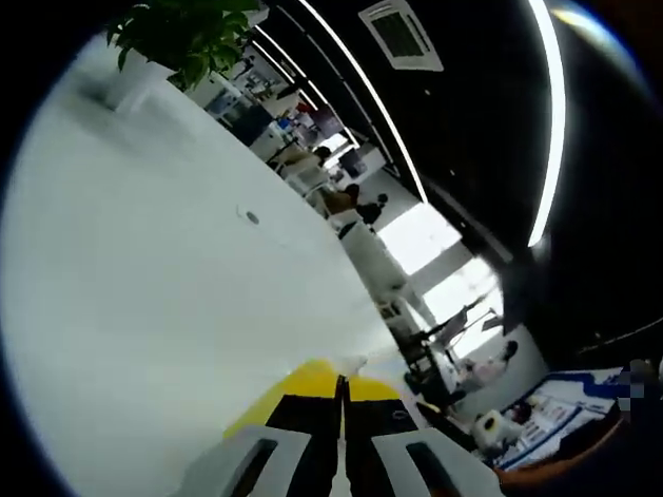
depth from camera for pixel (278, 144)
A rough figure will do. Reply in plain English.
It's roughly 10 feet from the lens.
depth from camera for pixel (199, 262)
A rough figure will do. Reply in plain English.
It's roughly 1 foot from the lens.
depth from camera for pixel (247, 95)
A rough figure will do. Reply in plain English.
It's roughly 7 feet from the lens.
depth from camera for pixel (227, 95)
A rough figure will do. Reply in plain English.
It's roughly 7 feet from the lens.
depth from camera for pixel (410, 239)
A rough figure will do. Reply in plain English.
It's roughly 18 feet from the lens.
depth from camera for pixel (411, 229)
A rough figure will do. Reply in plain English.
It's roughly 18 feet from the lens.
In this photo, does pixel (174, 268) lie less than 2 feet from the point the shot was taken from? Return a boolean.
True
